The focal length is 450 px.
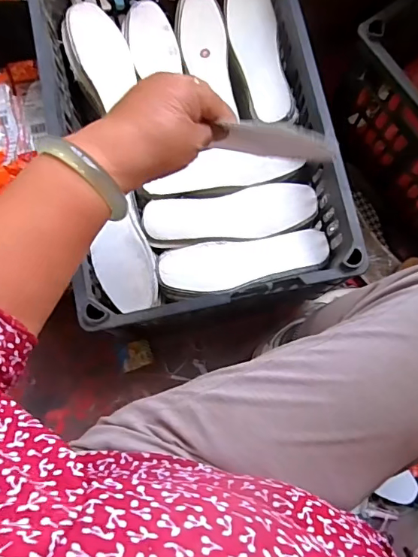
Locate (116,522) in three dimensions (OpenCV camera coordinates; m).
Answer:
(-0.039, 0.104, 0.191)

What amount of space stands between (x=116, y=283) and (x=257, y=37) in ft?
1.33

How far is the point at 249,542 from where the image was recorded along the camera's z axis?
0.20 meters

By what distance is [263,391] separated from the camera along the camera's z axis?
0.35m

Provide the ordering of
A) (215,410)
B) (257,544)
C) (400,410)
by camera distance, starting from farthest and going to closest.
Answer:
(215,410)
(400,410)
(257,544)

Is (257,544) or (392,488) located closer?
(257,544)

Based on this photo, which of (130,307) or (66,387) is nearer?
(130,307)

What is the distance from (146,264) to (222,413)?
27.2 cm

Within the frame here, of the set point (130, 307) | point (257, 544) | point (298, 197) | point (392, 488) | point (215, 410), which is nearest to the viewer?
point (257, 544)

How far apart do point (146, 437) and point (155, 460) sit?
0.03m

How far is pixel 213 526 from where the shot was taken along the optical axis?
200 mm

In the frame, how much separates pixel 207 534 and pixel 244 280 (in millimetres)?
425

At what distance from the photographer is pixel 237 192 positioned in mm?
633

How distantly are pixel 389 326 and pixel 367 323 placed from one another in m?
0.02

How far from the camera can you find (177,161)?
0.34 metres

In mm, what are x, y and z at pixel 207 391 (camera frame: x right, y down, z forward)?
(-1, 94, 376)

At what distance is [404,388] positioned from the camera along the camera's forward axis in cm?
31.8

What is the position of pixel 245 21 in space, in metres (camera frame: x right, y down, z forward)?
(0.053, -0.371, 0.657)

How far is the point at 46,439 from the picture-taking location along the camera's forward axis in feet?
0.78

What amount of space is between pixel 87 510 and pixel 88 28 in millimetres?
657

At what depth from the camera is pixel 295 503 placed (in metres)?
0.28

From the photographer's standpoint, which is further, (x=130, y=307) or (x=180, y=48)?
(x=180, y=48)

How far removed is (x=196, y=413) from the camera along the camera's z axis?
1.188 feet
